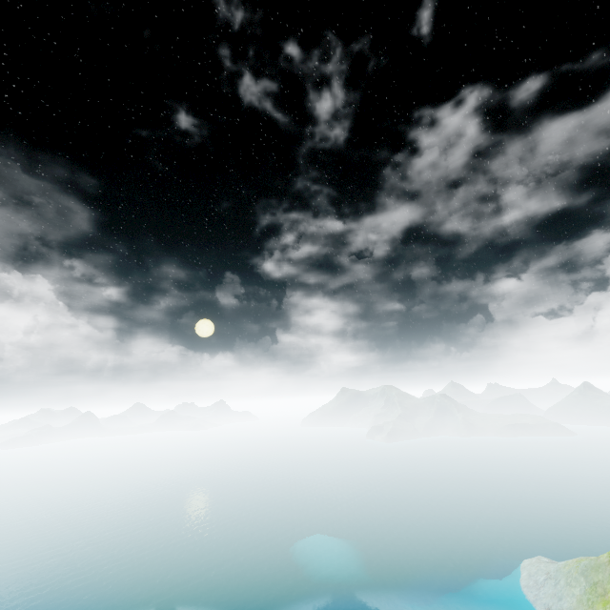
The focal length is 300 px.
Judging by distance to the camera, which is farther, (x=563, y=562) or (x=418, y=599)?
(x=418, y=599)

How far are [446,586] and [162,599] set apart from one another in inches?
2844

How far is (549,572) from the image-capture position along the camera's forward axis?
62031 mm

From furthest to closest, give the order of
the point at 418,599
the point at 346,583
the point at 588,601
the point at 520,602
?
the point at 346,583
the point at 418,599
the point at 520,602
the point at 588,601

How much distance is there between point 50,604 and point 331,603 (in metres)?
72.4

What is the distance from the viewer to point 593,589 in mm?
52625

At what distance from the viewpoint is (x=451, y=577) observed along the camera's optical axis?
7706cm

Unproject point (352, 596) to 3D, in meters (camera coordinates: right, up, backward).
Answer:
(11.28, -69.63, -72.94)

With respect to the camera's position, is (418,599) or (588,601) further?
(418,599)

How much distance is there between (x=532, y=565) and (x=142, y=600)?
3709 inches

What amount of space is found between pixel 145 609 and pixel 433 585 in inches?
2764

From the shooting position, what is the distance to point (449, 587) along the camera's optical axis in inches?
2857

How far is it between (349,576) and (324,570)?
6.48 metres

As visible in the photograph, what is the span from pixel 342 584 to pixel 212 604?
35175mm

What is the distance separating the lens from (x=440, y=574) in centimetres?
7988

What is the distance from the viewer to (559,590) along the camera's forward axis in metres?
57.2

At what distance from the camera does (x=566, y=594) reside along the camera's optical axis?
55.5m

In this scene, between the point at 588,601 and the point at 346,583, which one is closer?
the point at 588,601

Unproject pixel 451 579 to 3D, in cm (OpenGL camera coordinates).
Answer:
(3649, -6834, -7606)

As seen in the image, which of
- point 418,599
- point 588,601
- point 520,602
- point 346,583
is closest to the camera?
point 588,601

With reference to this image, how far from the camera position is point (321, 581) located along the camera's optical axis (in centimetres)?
7700

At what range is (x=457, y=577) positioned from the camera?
76875 millimetres

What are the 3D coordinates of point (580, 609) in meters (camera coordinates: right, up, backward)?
(47.04, -51.92, -52.00)
